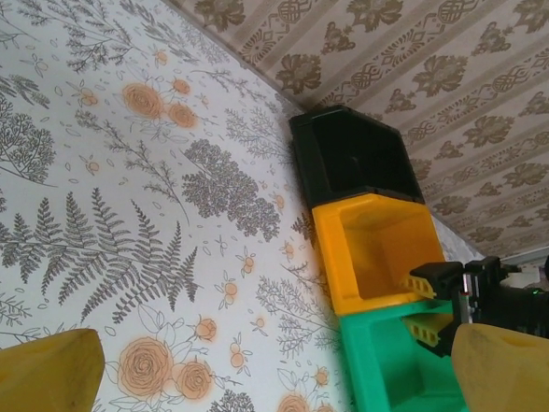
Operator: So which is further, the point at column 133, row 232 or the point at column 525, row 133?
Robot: the point at column 525, row 133
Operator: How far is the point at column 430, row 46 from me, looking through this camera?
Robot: 18.8 inches
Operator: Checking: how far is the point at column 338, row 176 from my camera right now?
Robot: 20.1 inches
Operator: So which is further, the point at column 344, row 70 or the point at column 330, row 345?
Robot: the point at column 344, row 70
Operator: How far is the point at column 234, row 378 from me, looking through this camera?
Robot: 11.8 inches
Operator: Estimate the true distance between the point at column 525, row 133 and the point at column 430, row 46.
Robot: 9.1 inches
